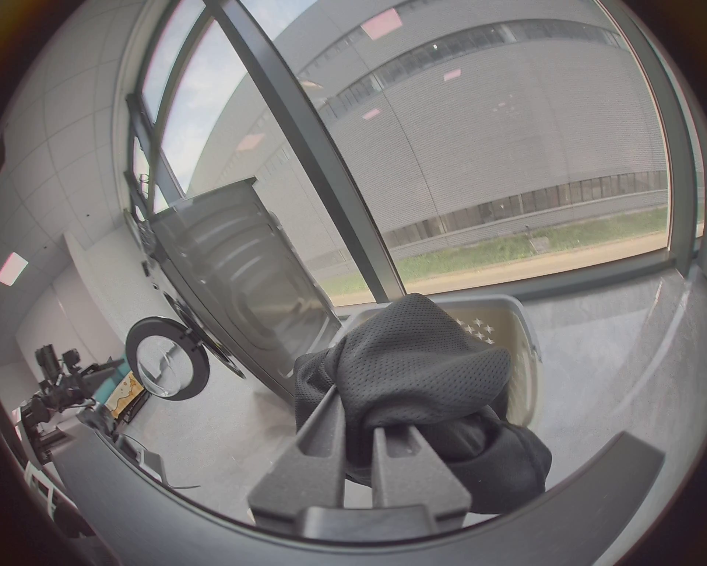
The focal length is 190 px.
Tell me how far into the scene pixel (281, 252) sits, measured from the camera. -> Approx. 0.626 meters
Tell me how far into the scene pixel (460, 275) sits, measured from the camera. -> Approx. 0.738 meters
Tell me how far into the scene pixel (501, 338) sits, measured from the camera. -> Approx. 0.305 meters
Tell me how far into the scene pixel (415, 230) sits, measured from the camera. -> Approx. 0.717 meters
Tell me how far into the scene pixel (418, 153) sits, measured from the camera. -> Approx. 0.544 meters
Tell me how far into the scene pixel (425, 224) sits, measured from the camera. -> Approx. 0.684 meters
